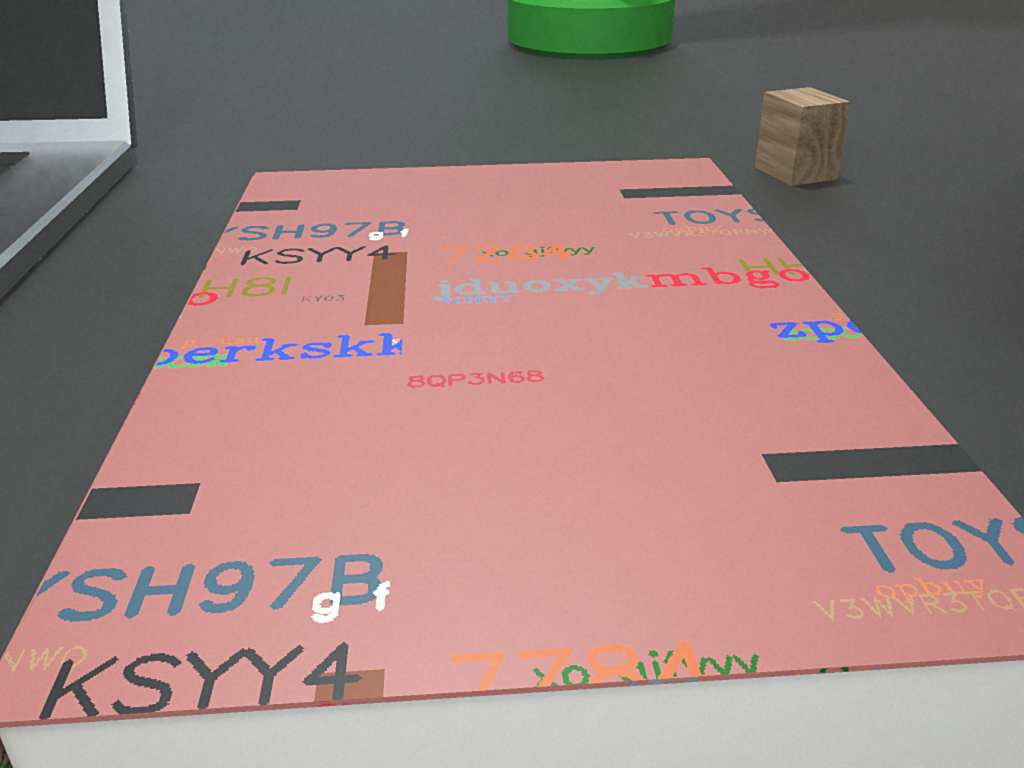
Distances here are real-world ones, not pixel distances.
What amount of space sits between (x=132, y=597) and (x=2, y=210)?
25.2 centimetres

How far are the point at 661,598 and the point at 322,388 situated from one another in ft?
0.27

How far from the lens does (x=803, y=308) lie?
0.21m

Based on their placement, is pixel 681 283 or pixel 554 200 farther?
pixel 554 200

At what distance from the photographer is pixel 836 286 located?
0.978 ft

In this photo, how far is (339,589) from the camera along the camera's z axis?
0.13 metres

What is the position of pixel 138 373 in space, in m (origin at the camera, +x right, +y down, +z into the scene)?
(-0.101, -0.003, 0.254)

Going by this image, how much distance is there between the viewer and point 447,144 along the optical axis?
17.31 inches

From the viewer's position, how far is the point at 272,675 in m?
0.12

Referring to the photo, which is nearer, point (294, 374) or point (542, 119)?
point (294, 374)

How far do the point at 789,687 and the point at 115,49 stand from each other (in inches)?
15.41

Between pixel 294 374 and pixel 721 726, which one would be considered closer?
pixel 721 726

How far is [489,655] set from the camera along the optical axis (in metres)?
0.12

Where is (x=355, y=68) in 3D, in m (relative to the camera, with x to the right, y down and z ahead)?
(-0.098, -0.197, 0.586)

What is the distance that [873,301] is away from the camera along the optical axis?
0.29 metres

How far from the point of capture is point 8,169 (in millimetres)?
372

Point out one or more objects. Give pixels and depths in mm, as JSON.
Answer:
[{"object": "block", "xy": [801, 135], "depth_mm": 373}]

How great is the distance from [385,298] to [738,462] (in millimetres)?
95
